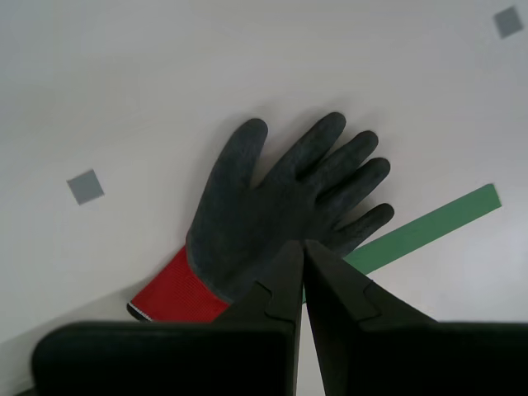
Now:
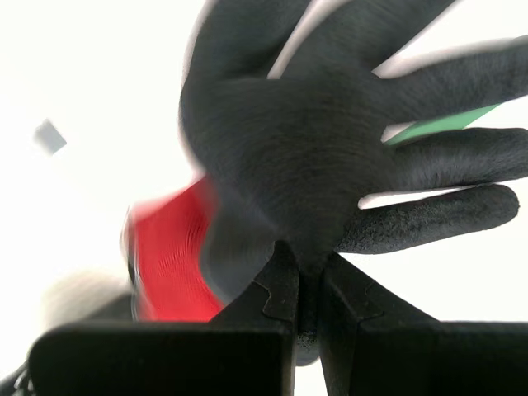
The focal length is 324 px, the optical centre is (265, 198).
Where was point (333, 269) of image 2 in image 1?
on the gripper
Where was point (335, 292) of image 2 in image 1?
on the gripper
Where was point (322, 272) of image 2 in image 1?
on the gripper
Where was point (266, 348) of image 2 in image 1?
on the gripper
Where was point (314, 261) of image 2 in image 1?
on the gripper
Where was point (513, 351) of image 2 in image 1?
on the gripper
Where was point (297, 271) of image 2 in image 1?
on the gripper
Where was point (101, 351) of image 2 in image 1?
on the gripper
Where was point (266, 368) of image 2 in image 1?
on the gripper
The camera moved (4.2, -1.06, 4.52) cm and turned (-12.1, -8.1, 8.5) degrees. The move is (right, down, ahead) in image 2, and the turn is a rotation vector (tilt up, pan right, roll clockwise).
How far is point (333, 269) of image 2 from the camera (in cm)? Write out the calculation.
In image 1: it moves with the camera, so can't triangulate
Depth by eye: about 8.0 cm
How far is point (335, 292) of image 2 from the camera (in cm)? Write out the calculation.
In image 1: it moves with the camera, so can't triangulate
Depth by eye: about 6.9 cm
